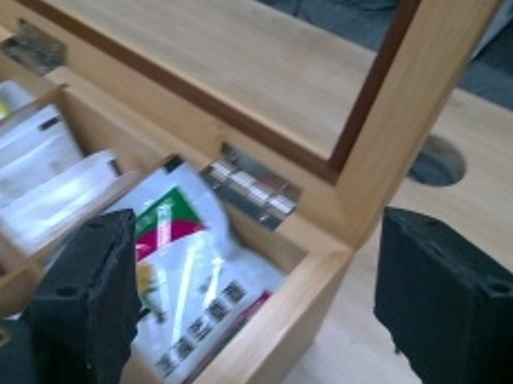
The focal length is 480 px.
How wide is the hinge seen at (245, 183) where the fingers would close on it, in millimeters?
Best guess: 18 mm.

